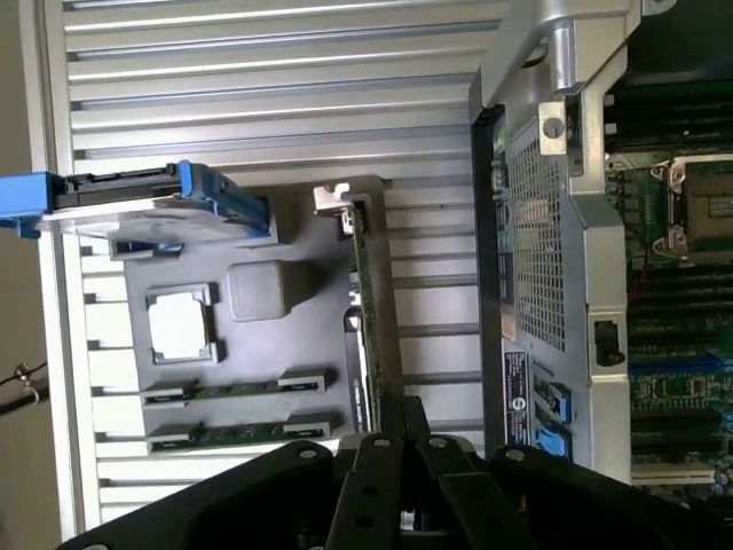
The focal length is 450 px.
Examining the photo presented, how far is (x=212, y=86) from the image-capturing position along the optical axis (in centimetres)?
36.8

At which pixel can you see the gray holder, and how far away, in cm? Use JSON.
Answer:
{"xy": [300, 229], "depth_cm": 35.5}

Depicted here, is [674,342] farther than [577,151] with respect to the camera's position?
Yes

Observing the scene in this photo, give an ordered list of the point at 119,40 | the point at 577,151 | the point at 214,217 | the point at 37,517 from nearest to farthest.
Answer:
the point at 577,151, the point at 214,217, the point at 119,40, the point at 37,517

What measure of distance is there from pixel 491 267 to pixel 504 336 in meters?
0.053

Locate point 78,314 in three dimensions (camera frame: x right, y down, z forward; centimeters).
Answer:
(-24.4, 2.9, 38.0)

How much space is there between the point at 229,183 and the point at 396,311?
0.174m

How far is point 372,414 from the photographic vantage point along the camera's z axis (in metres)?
0.289

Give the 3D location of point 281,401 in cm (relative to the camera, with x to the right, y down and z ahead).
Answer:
(-6.7, 9.7, 35.9)

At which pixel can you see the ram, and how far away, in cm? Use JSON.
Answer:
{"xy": [246, 433], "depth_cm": 35.7}

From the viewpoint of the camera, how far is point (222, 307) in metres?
0.361

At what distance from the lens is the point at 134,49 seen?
372 millimetres

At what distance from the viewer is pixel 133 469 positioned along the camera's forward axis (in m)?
0.382

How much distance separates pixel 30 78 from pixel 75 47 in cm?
4.5

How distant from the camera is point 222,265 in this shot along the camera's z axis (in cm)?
36.0

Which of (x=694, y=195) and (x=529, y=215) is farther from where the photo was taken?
(x=694, y=195)

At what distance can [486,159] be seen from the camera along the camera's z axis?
1.123ft

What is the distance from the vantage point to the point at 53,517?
4.229ft

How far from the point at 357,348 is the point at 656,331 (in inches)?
9.16

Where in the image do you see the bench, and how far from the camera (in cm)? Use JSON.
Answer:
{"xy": [288, 69], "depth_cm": 36.4}
